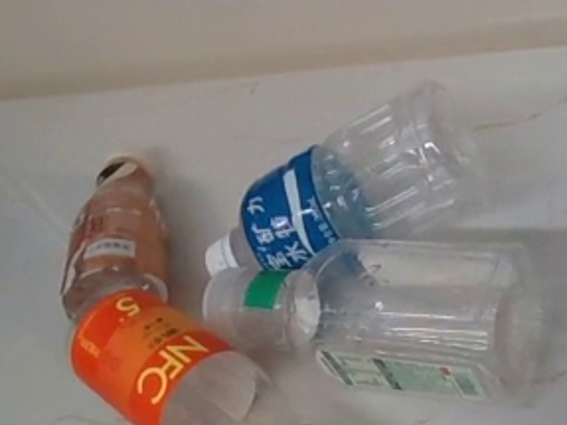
Judge whether point column 253, row 163 lies more than 280 mm away from the camera. True or false?
True.

Of point column 78, row 269 and point column 93, row 66, which has the smaller depth?
point column 78, row 269

I'm checking: point column 70, row 129 further than 1000 mm from the camera? True or false?
False.

